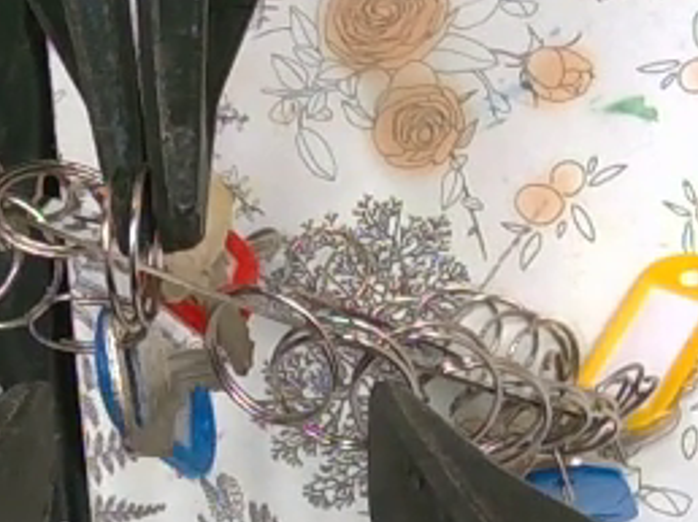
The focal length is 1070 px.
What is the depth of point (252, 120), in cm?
32.4
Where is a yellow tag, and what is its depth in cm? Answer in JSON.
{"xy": [677, 304], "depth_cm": 25.4}
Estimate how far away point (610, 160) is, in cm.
27.4
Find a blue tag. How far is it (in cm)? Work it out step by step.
Pixel: (599, 490)
Endpoints: (556, 468), (638, 509)
Span in pixels = sqrt((638 - 556)^2 + (509 - 468)^2) = 92 px
True span: about 2.0 cm
Distance from the camera = focal length * true span / span in pixels = 1070 * 2.0 / 92 = 23.3 cm
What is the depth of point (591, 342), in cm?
25.9
